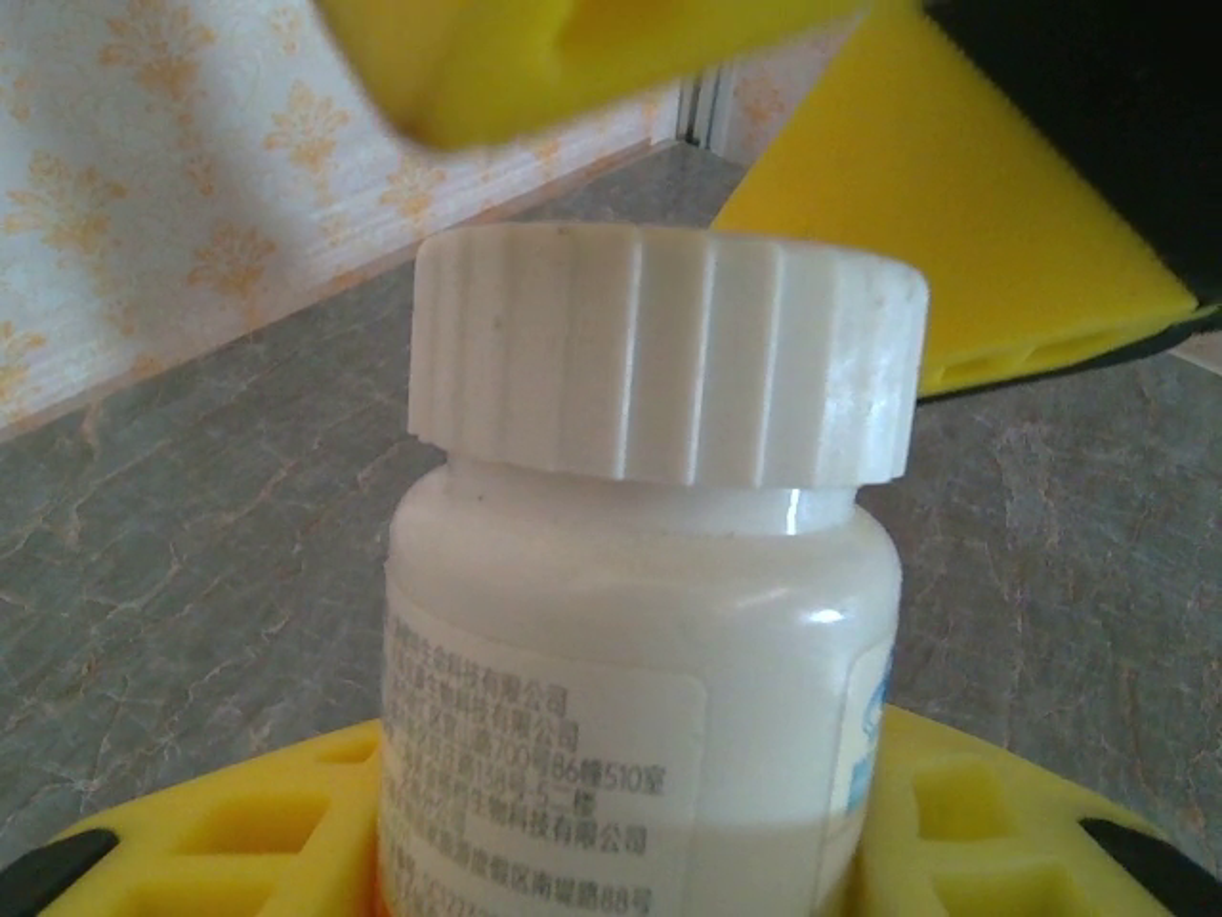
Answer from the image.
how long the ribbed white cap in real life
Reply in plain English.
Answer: Best guess, 1.6 in.
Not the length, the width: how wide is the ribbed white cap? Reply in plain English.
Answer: It's about 0.7 in across.
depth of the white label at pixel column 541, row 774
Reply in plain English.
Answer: Roughly 2.2 in from the viewpoint.
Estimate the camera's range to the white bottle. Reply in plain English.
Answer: The camera is 2.1 in from the white bottle.
